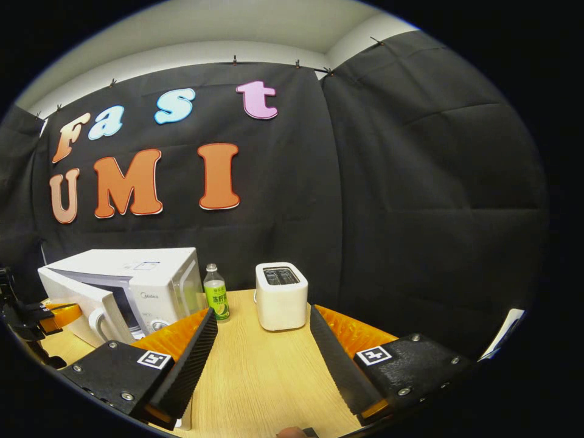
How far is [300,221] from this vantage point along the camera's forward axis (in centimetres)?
83.9

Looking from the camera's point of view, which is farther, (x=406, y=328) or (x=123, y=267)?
(x=406, y=328)

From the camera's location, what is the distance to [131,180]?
0.59 m

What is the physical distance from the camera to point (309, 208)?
849 millimetres

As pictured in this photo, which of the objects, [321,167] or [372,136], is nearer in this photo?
[372,136]

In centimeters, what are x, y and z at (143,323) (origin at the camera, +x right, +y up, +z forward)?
(-28.8, -24.5, 25.0)

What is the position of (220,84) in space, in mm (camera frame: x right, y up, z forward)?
(-307, 750, 686)

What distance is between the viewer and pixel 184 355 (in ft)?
0.21

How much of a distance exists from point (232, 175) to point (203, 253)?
0.38 metres

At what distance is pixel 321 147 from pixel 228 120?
448mm

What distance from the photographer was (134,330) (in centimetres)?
26.9

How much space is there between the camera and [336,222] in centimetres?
89.3

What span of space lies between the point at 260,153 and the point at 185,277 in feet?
2.06

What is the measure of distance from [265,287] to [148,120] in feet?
3.00

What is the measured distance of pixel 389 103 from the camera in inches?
23.98

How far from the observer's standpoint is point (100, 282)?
22.6cm

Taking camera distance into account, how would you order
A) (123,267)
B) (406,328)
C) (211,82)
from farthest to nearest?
1. (211,82)
2. (406,328)
3. (123,267)

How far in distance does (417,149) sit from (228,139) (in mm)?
750

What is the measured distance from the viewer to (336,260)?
2.969ft

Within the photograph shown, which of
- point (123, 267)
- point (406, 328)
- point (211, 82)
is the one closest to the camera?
point (123, 267)

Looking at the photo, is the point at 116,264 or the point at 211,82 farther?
the point at 211,82

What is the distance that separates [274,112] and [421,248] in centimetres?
88.4

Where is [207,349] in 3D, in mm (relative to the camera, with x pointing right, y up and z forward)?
(-52, -101, 95)
